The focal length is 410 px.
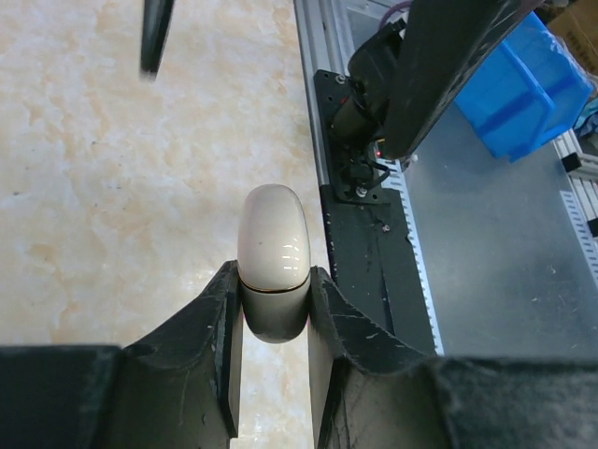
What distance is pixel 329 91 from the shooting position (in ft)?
1.79

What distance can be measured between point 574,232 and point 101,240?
0.71 meters

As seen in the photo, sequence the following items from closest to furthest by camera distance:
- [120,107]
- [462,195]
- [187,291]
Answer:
[187,291] → [120,107] → [462,195]

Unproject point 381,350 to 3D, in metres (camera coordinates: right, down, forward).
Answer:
(0.015, 0.024, 0.077)

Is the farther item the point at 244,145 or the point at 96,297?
the point at 244,145

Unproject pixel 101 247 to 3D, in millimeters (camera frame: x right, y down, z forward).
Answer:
(-175, 20, 345)

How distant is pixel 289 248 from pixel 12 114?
36.7 cm

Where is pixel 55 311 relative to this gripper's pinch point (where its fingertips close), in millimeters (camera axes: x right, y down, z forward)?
(-186, 51, 161)

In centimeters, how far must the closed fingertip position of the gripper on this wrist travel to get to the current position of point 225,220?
27.1

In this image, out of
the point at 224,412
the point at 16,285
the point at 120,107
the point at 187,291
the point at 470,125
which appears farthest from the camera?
the point at 470,125

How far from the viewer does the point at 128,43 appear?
1.451ft

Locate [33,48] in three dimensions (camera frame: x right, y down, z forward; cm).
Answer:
(-26.8, -17.8, 38.8)

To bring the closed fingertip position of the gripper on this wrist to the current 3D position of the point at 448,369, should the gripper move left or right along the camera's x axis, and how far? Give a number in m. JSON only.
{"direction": "right", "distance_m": 0.022}

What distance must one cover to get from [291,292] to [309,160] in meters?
0.39

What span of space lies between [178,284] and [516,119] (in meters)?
0.53

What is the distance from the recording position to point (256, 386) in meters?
0.36

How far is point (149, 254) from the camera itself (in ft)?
1.19

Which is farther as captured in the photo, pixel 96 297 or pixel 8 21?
pixel 8 21

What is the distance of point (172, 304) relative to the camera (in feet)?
1.16

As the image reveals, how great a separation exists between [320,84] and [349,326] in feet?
1.64

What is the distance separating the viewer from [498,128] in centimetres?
62.9

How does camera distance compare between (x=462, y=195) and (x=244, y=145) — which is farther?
(x=462, y=195)

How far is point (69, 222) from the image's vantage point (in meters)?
0.34

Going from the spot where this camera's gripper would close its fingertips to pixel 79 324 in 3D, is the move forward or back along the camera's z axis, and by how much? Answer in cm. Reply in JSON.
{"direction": "forward", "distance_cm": 16.6}

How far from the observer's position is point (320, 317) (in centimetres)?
10.1

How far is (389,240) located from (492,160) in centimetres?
28.9

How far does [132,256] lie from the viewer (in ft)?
1.16
